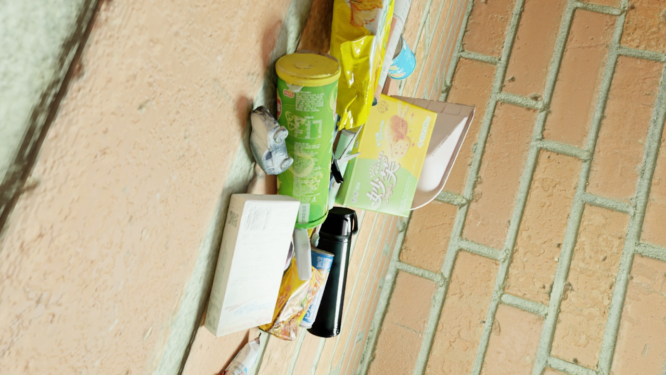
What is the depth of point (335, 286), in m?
0.881
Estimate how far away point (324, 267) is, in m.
0.815
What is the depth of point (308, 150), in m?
0.543
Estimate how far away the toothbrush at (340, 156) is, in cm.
83.0
